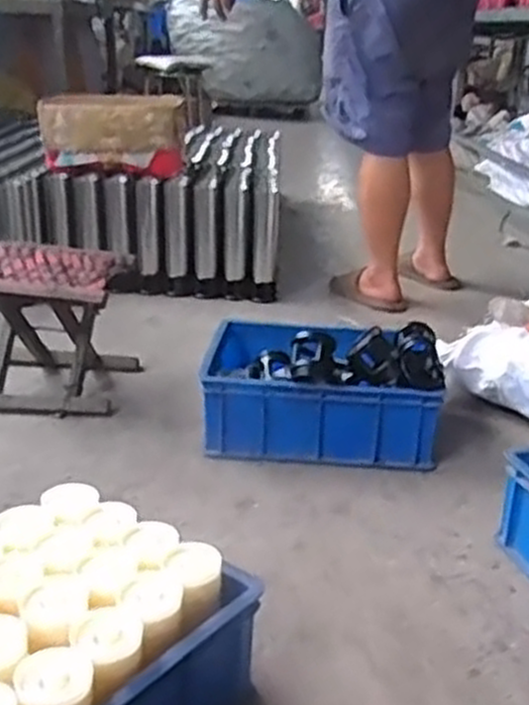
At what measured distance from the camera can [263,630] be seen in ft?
3.111

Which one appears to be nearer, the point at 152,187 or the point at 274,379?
the point at 274,379

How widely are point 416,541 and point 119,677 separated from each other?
1.817 feet

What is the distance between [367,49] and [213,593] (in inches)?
58.43

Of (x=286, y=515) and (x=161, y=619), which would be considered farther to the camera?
(x=286, y=515)

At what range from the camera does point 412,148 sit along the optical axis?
2143 mm

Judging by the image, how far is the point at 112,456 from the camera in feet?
4.596

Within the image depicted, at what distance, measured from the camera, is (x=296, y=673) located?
0.886m

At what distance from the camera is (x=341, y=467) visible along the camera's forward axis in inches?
52.88

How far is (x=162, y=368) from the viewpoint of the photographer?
5.528 feet

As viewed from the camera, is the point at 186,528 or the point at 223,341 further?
the point at 223,341

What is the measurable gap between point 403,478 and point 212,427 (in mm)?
328

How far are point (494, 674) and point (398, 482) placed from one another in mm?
434

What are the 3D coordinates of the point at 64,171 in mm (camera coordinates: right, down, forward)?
(-529, -479, 2214)

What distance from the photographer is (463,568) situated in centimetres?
107.7

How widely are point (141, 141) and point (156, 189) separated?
0.182 meters

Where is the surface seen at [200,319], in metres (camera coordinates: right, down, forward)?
(-0.155, -0.079, 1.989)

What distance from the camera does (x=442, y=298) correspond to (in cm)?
224.3

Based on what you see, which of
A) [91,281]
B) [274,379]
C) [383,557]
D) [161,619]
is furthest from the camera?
[91,281]

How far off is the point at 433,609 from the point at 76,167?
164.3 centimetres

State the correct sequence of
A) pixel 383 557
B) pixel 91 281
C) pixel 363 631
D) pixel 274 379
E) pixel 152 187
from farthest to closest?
pixel 152 187 > pixel 91 281 > pixel 274 379 > pixel 383 557 > pixel 363 631

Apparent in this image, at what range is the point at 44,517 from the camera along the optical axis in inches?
34.35

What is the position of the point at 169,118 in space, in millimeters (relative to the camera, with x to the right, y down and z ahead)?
(-258, -638, 2265)
